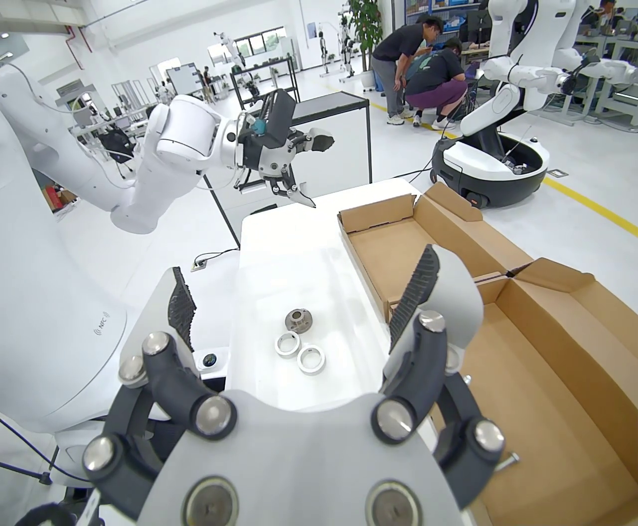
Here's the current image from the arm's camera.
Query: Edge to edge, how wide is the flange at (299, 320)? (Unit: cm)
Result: 5.3 cm
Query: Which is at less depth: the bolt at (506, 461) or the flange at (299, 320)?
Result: the bolt
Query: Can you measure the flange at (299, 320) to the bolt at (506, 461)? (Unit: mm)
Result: 354 mm
